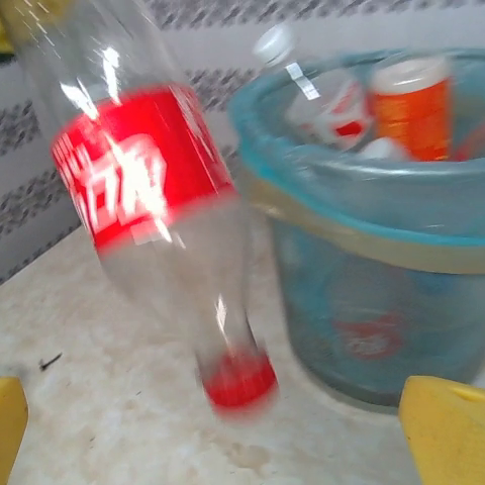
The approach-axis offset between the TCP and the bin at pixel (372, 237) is 6 inches.
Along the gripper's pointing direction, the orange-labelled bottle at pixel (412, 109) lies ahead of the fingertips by 10 inches.
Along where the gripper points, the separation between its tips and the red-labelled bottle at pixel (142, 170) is 3 inches.
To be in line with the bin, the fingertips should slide 4 inches to the right.
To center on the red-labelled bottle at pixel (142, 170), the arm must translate left.
